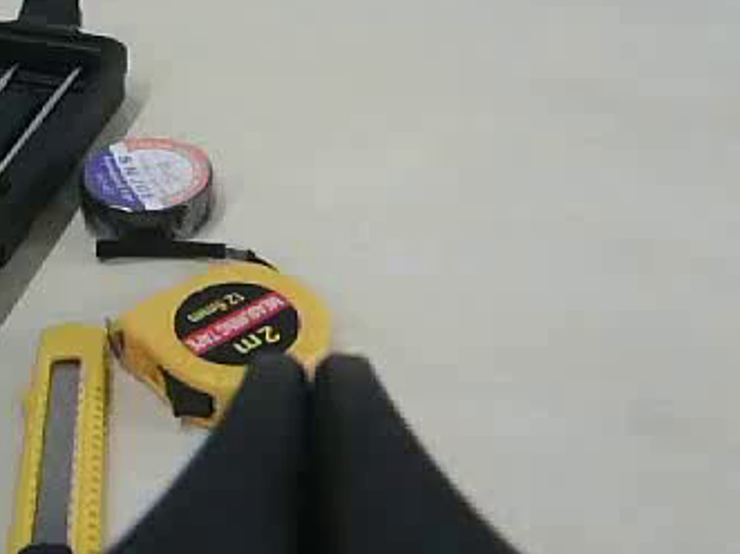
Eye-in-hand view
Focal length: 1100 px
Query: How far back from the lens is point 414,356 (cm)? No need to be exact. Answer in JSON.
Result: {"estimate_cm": 38}
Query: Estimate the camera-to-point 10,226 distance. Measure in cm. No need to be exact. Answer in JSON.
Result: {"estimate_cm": 40}
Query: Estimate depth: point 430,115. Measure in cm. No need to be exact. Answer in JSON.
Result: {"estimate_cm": 51}
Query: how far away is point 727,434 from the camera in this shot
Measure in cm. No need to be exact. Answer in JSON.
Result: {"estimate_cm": 37}
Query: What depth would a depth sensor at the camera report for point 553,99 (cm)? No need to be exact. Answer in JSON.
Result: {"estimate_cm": 53}
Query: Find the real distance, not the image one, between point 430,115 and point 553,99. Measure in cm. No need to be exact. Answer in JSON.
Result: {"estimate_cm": 6}
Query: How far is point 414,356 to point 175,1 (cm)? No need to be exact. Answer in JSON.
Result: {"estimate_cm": 29}
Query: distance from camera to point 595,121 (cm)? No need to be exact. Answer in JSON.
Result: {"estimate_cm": 52}
